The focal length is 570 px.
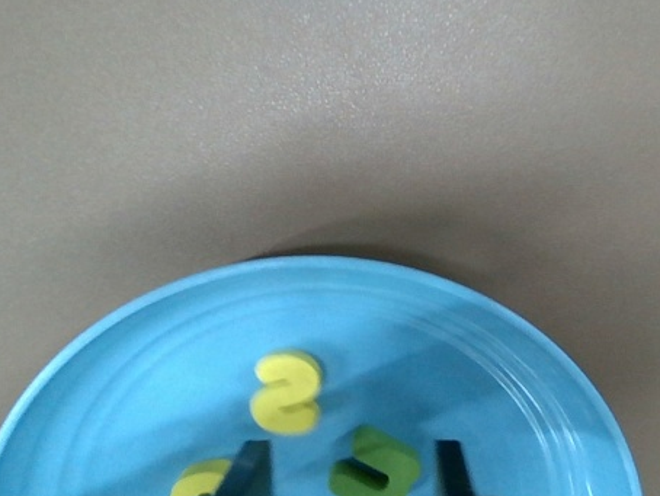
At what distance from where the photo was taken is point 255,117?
168 millimetres

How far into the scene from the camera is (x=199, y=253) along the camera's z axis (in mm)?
176

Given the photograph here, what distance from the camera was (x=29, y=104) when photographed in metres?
0.17

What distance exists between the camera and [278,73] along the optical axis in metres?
0.17

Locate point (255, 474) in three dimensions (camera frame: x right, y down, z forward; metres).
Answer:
(-0.019, 0.057, 0.144)

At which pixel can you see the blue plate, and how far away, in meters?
(528, 367), 0.159 meters

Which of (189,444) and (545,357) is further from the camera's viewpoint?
(189,444)

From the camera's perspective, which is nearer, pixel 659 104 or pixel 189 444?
pixel 659 104

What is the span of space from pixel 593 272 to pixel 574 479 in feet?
0.21

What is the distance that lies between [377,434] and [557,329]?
67 mm

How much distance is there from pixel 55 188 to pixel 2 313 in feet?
0.14

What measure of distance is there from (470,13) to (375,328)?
0.313 feet

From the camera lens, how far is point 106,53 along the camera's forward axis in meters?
0.17

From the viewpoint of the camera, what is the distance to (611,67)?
159mm

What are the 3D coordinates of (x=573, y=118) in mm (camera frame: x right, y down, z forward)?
(73, -39, 163)

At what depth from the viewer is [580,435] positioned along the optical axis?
0.527 feet

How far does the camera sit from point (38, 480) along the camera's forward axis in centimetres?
17.5
